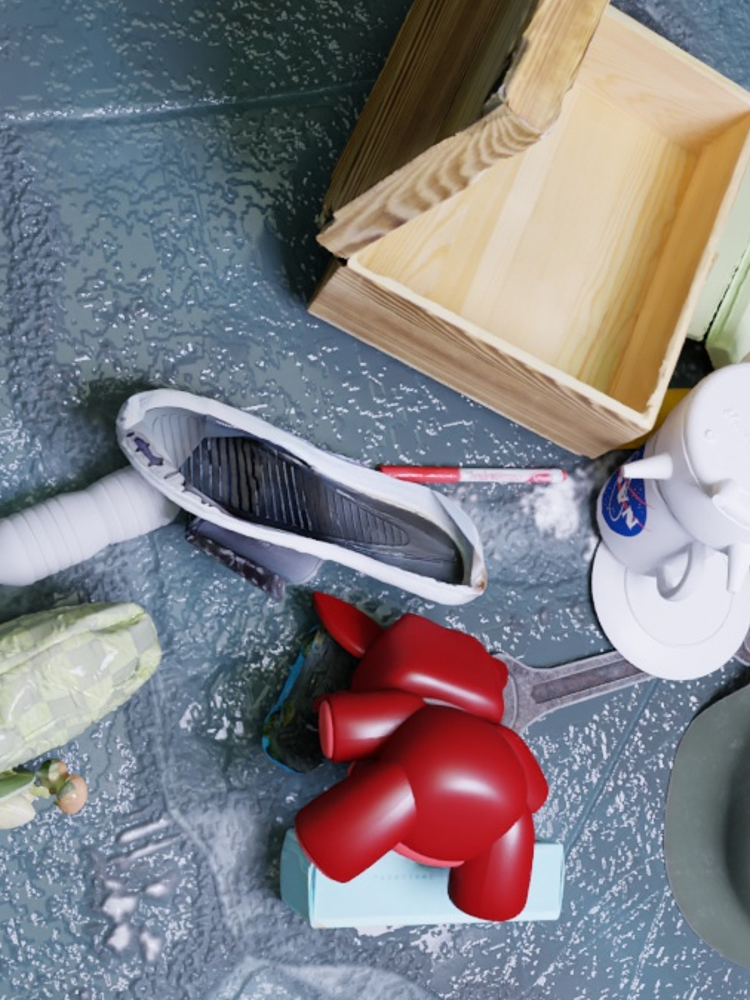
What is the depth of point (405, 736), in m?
0.780
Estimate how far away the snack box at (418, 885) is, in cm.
88.8
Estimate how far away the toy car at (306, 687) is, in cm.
89.2
